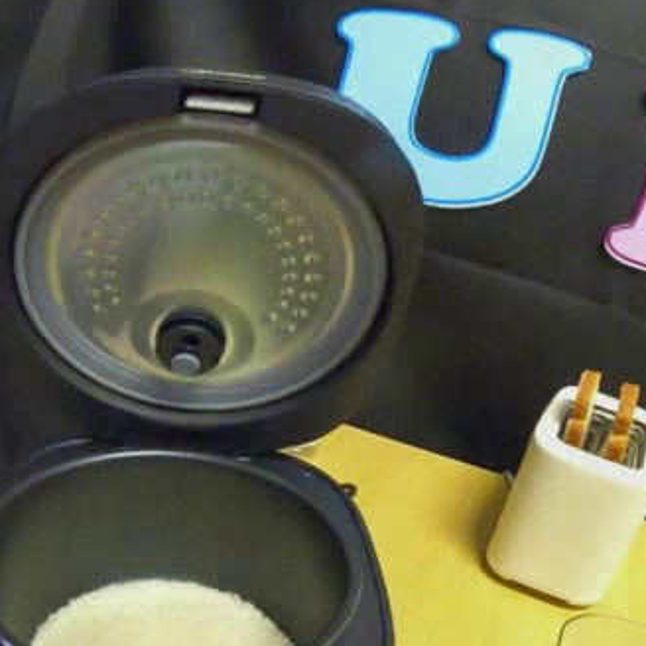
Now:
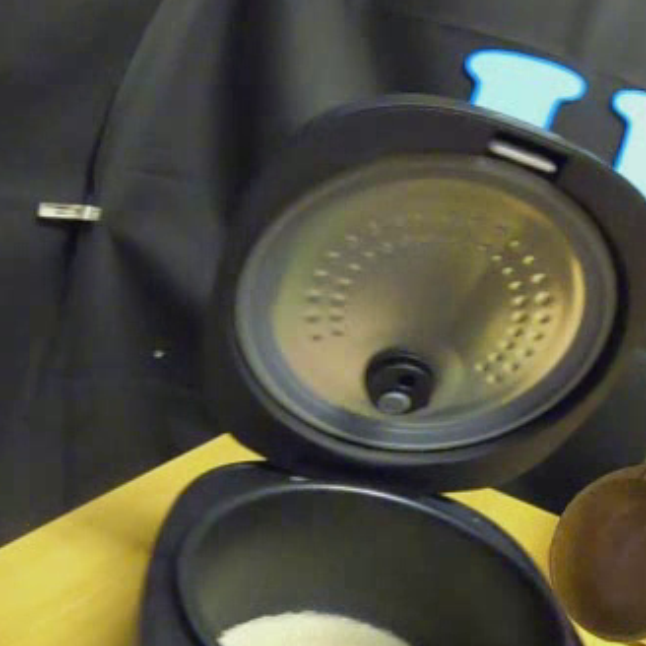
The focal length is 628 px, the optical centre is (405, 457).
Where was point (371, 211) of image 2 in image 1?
[111, 184]
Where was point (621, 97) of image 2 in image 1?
[498, 39]
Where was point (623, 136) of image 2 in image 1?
[504, 76]
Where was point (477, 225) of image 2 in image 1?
[223, 181]
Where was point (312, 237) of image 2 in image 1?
[66, 214]
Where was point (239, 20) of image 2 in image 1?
[120, 18]
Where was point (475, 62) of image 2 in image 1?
[347, 24]
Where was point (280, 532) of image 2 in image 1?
[105, 501]
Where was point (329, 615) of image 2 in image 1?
[179, 581]
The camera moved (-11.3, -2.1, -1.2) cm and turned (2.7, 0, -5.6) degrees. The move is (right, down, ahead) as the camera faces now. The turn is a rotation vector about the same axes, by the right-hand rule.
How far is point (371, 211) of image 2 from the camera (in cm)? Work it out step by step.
Match in image 1: (111, 184)
Lens distortion: too large to triangulate
Depth by eye ≈ 27.6 cm
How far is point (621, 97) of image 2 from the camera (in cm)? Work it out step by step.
Match in image 1: (498, 39)
Lens distortion: too large to triangulate
Depth by eye ≈ 68.5 cm
